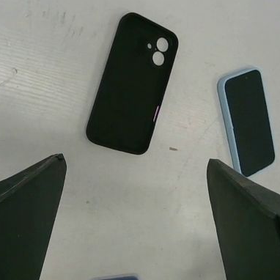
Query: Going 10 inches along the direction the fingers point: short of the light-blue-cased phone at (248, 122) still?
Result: no
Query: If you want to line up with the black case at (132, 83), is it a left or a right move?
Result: left
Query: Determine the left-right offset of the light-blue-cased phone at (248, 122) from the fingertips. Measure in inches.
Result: right by 5.8 inches
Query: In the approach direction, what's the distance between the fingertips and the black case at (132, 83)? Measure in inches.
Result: 6.6 inches
